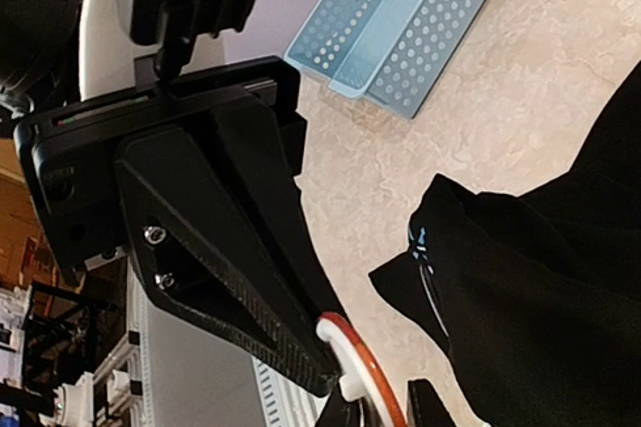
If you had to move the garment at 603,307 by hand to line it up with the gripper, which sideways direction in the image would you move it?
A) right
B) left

B

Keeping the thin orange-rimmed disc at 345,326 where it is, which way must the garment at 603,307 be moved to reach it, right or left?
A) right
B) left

B

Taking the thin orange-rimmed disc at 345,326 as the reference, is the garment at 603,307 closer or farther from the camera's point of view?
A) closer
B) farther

B

